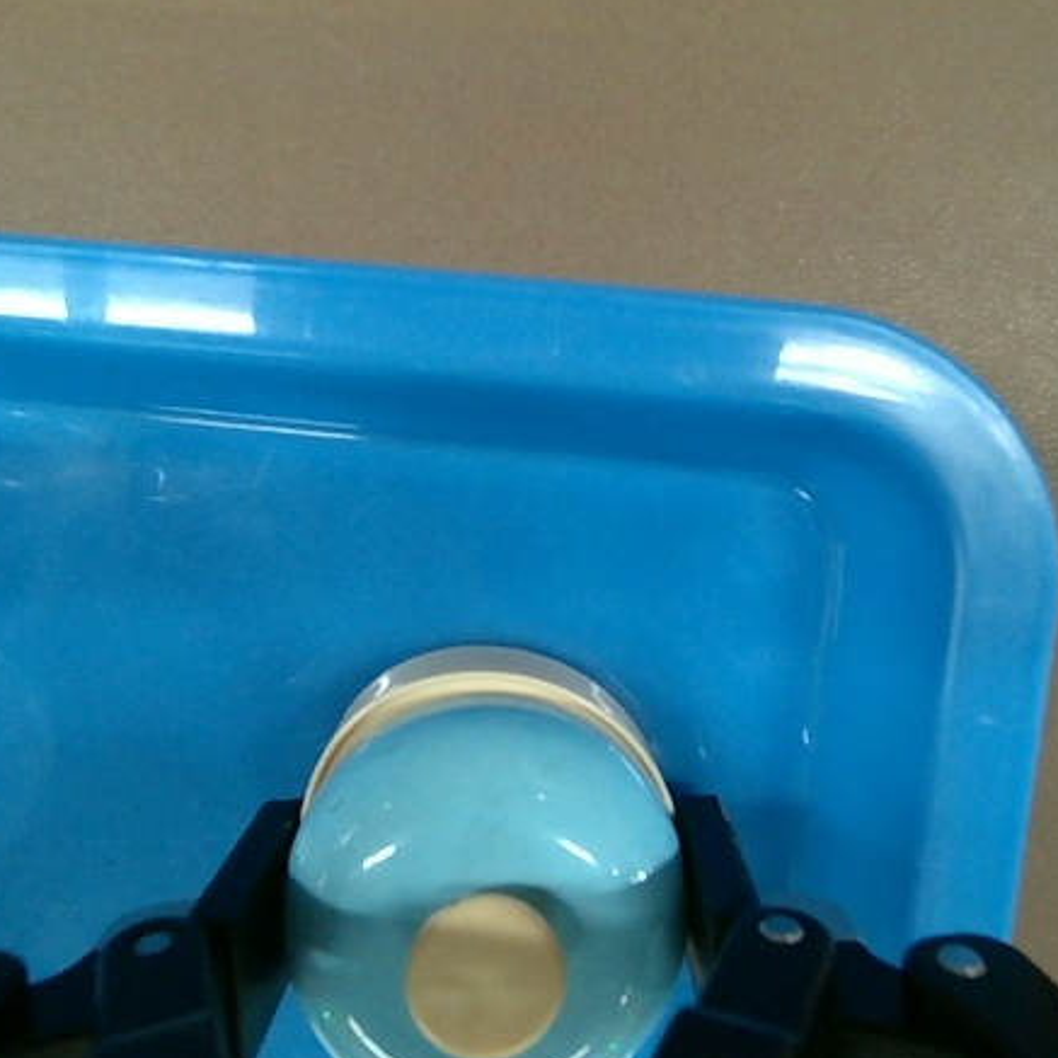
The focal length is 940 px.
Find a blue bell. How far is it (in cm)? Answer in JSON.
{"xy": [492, 882], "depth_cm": 11.7}
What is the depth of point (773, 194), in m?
0.15
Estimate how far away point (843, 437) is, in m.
0.13
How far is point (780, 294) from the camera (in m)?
0.15
